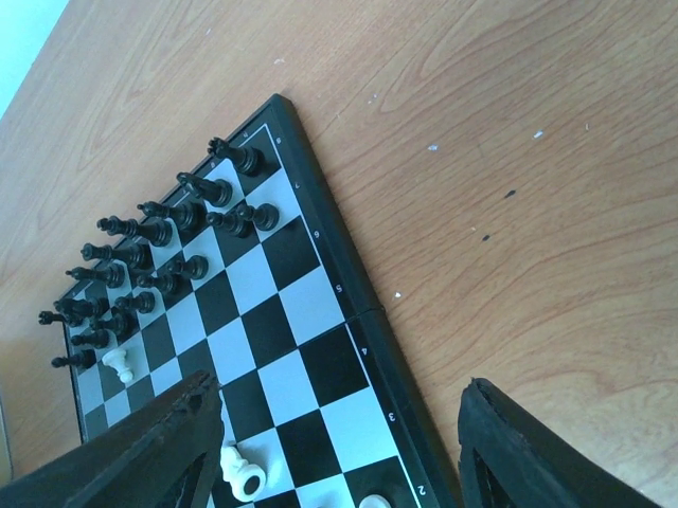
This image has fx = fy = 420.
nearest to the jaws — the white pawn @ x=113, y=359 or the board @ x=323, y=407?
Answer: It's the board that's closer.
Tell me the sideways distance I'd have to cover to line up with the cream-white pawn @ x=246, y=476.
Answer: 49 mm to the left.
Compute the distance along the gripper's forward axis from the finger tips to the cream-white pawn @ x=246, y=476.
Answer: 62 mm.
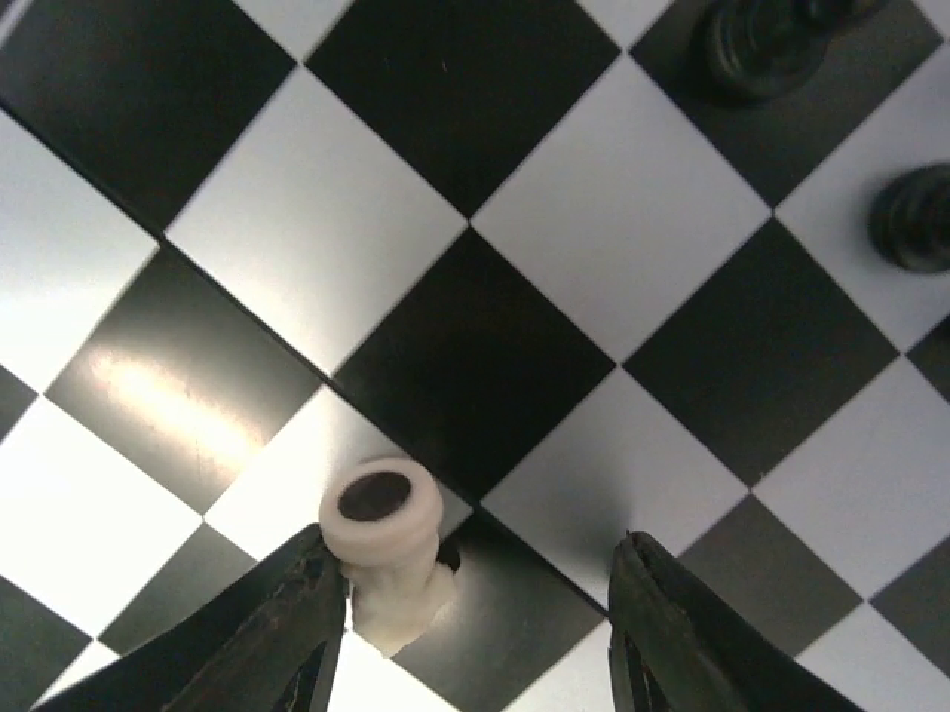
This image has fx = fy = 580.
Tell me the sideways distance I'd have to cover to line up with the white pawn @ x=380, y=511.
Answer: 15 mm to the left.
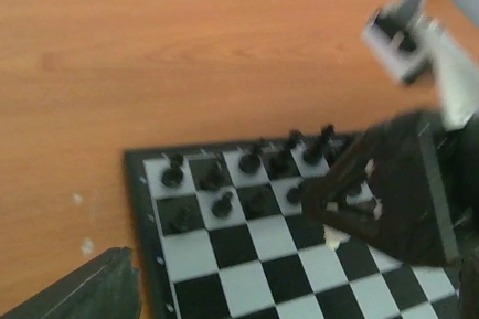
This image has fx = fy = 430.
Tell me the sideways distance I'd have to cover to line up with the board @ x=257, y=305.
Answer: 28 mm to the left.
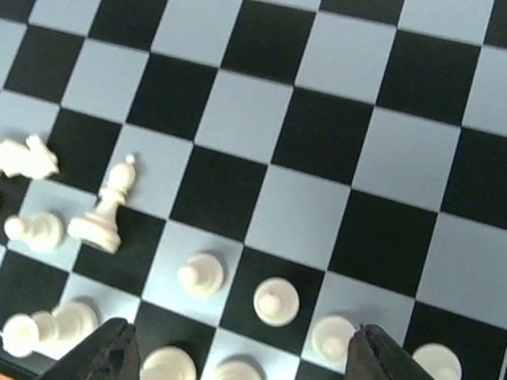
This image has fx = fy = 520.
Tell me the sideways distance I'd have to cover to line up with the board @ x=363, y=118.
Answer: 43 mm to the right.
